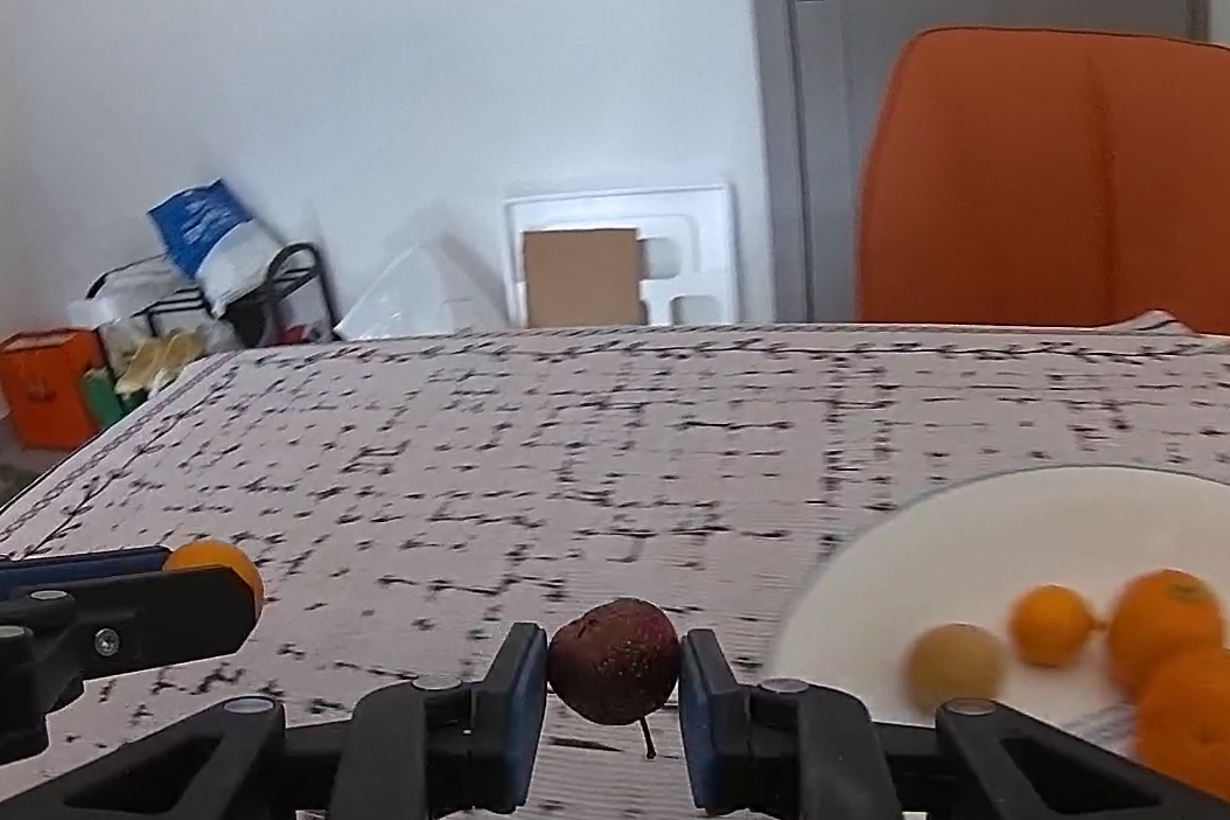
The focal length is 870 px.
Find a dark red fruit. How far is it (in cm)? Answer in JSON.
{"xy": [609, 659], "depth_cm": 12.5}
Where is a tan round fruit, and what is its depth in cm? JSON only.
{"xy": [954, 659], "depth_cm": 21.3}
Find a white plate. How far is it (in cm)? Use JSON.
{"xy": [959, 554], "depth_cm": 24.8}
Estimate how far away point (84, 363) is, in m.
2.029
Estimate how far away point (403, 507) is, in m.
0.357
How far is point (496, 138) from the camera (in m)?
1.691
